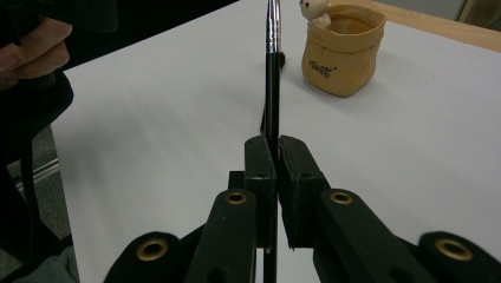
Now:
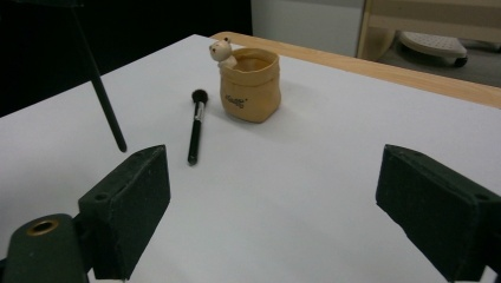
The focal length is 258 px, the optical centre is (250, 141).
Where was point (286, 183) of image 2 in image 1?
[373, 174]
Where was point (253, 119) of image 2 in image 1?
[338, 92]
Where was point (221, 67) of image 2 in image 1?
[311, 27]
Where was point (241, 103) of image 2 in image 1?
[328, 71]
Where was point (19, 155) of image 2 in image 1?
[100, 101]
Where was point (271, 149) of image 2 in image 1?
[356, 130]
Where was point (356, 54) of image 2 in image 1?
[455, 22]
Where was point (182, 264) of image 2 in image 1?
hidden
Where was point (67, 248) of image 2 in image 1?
on the gripper
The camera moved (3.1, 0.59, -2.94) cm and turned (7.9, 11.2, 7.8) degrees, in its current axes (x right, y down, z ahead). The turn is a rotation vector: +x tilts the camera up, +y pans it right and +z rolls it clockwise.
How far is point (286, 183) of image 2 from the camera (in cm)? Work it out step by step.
Same point in image 1: (373, 174)
Lens distortion: small
Without the rotation = (373, 174) rotated by (-7.9, -11.2, -7.8) degrees = (323, 194)
Parallax in x = 323 − 286 = 37 px
Pixels from centre = 323 − 250 = 73 px
Depth = (focal length × move right − pixels from centre × move ahead) ÷ parallax = (258 × 3.1 − 73 × (-2.94)) ÷ 37 = (799.8 − (-214.62)) ÷ 37 = 1014.42 ÷ 37 = 27.4 cm
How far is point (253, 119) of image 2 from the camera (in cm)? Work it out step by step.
Same point in image 1: (338, 92)
Lens distortion: small
Without the rotation = (338, 92) rotated by (-7.9, -11.2, -7.8) degrees = (279, 122)
Parallax in x = 279 − 253 = 26 px
Pixels from centre = 279 − 250 = 29 px
Depth = (focal length × move right − pixels from centre × move ahead) ÷ parallax = (258 × 3.1 − 29 × (-2.94)) ÷ 26 = (799.8 − (-85.26)) ÷ 26 = 885.06 ÷ 26 = 34.0 cm
